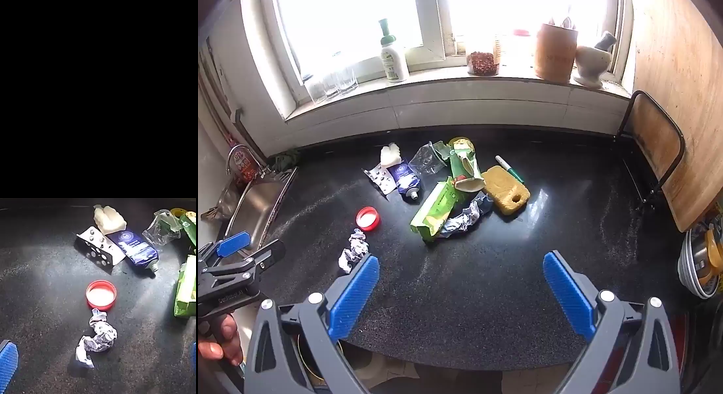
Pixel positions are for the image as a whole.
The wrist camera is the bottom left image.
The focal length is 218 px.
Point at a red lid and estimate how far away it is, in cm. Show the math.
Location: (100, 295)
Opposite edges: (85, 291), (116, 298)
Apparent size = √((116 - 85)² + (298 - 291)²) = 32 px
Physical size ≈ 5.4 cm
Distance from the camera = focal length × physical size / apparent size = 218 × 5.4 / 32 = 36.8 cm
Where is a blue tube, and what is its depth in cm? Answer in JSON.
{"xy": [135, 253], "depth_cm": 41.3}
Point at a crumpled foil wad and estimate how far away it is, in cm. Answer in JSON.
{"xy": [96, 341], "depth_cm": 31.4}
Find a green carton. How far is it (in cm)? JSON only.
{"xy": [189, 291], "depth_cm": 32.4}
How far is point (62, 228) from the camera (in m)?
0.472
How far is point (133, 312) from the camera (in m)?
0.363
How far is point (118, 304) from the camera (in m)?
0.372
